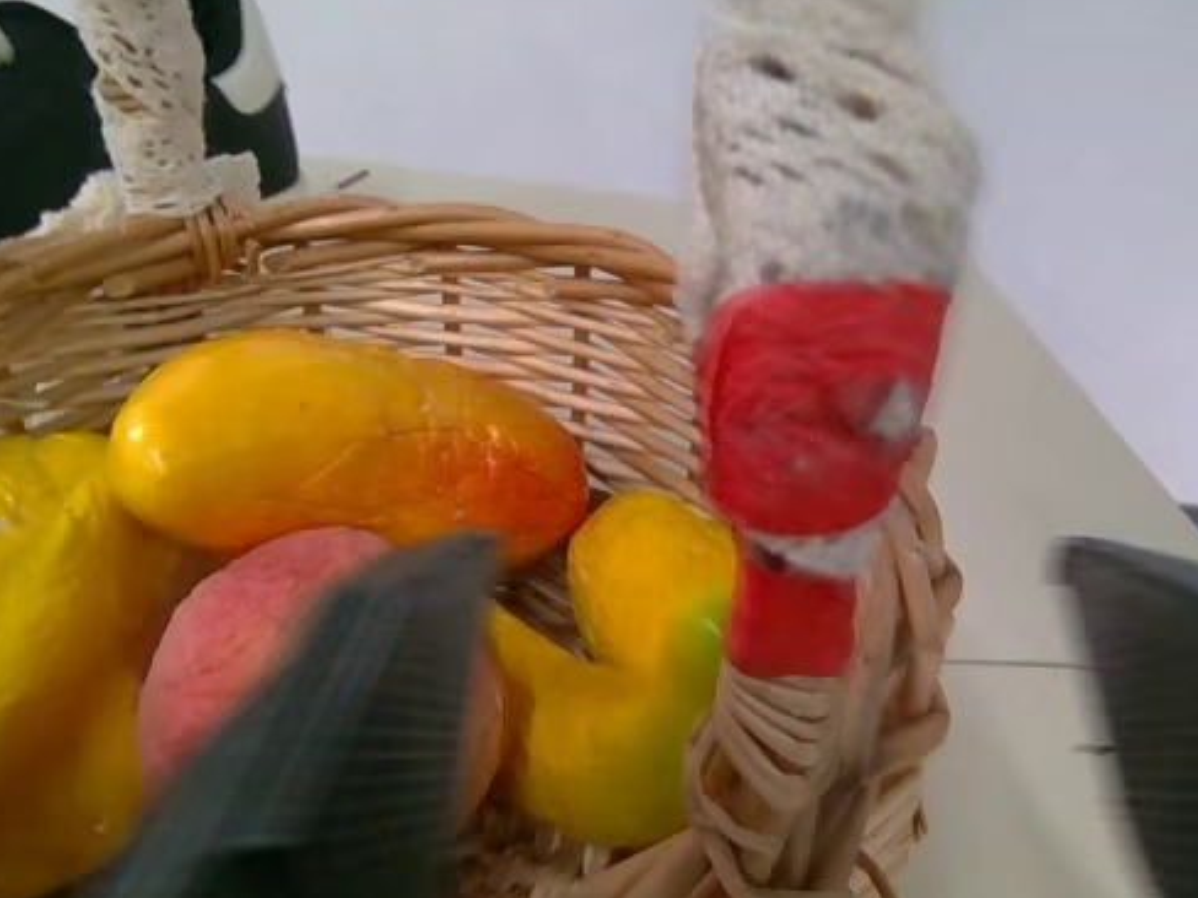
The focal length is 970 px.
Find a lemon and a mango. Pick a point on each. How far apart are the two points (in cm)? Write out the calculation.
Lemon: at (6, 671), depth ≈ 16.1 cm
Mango: at (344, 440), depth ≈ 19.0 cm
Offset in the image plane ≈ 6.3 cm
Depth offset = 19.0 − 16.1 = 2.9 cm
Total distance = √(offset in the image plane² + depth offset²) = √(6.3² + 2.9²) = 6.9 cm
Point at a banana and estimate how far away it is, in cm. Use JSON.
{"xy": [622, 671], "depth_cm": 19.0}
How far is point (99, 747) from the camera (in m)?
0.173
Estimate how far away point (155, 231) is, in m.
0.217
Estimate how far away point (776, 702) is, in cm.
8.4
